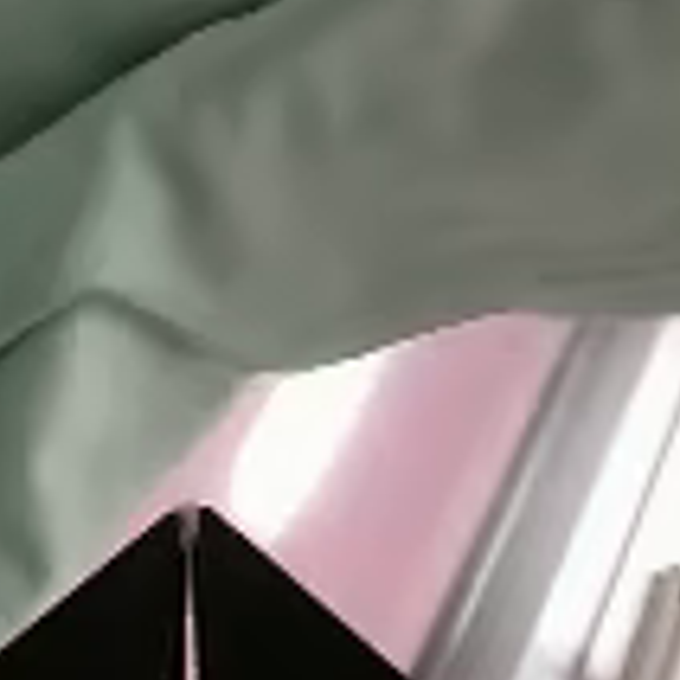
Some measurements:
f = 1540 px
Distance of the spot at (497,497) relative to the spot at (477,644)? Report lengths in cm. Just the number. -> 5
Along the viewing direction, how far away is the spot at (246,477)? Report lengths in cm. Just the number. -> 45
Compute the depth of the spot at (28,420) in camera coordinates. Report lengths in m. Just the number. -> 0.36
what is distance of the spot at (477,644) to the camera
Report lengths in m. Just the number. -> 0.57
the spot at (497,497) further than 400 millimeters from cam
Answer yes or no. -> Yes.
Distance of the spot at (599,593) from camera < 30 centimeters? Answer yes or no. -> No.
